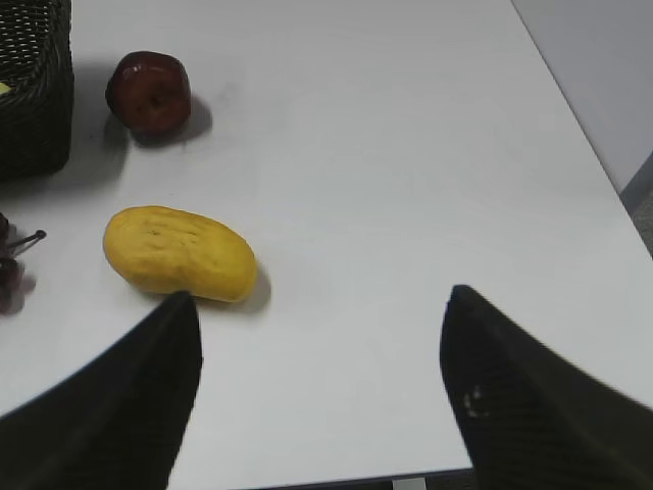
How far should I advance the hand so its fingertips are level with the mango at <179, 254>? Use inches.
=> 7.5 inches
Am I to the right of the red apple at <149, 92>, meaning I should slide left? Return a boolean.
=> true
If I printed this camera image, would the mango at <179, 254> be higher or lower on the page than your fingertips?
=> higher
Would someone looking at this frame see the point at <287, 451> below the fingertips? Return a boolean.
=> true
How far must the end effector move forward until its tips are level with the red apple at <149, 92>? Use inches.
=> 13.3 inches
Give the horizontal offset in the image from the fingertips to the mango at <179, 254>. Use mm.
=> 90 millimeters to the left
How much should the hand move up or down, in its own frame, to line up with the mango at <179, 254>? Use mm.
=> 77 millimeters down
